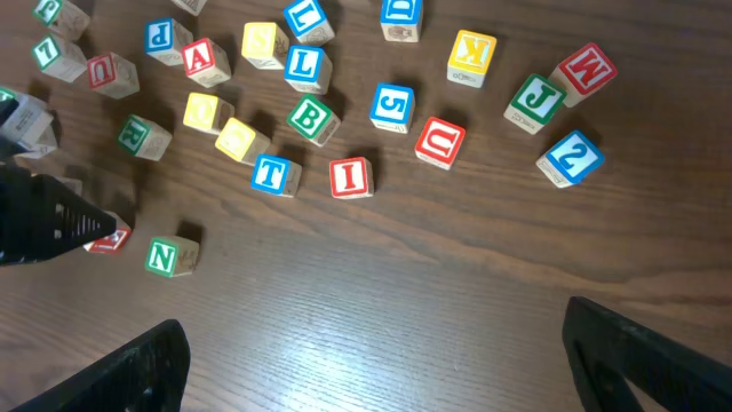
Is the pointing axis of your fingers within 5 cm of the yellow block @ (474, 47)? Return a boolean.
False

How much more forward travel do the fingers need to be level with the red-faced wooden cube @ (108, 245) in cm?
23.5

Quick one: fingertip distance to the blue cube @ (392, 108) in cm?
22.8

Estimate how much forward motion is left before the fingertips draw even with the yellow block @ (474, 47). Use cm.
23.6

Left or right of the gripper: the red-faced wooden cube @ (108, 245)?
left

